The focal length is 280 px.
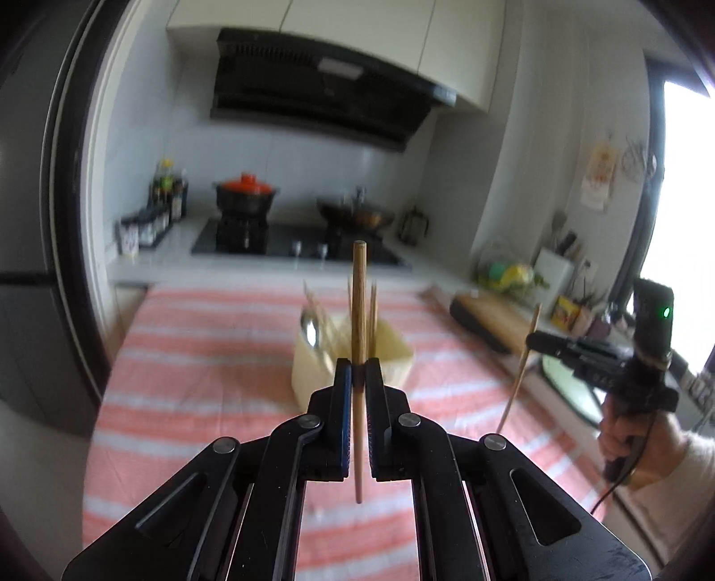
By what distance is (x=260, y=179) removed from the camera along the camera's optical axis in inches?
42.39

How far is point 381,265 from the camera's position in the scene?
944mm

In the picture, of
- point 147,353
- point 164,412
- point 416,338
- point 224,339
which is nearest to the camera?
point 164,412

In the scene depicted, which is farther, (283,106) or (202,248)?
(283,106)

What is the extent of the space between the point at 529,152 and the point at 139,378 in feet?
4.75

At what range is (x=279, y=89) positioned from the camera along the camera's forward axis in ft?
2.57

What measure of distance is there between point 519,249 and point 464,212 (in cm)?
28.4

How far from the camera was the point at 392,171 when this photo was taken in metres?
1.27

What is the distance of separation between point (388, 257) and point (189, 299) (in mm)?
717

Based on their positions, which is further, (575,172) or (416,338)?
(575,172)

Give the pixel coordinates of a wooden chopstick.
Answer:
(359,309)

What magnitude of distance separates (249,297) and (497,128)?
3.580 feet

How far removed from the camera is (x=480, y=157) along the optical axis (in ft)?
3.15

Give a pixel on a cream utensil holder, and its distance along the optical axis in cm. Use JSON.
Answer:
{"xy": [304, 379], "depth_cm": 38.9}

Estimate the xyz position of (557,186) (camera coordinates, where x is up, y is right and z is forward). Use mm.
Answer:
(442, 818, 828)

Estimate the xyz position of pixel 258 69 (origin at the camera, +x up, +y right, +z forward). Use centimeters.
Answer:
(80.0, -34.3, 68.7)

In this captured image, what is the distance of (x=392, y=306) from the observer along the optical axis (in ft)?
2.63

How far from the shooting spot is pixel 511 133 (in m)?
0.83

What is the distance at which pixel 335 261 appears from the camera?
87.7 centimetres
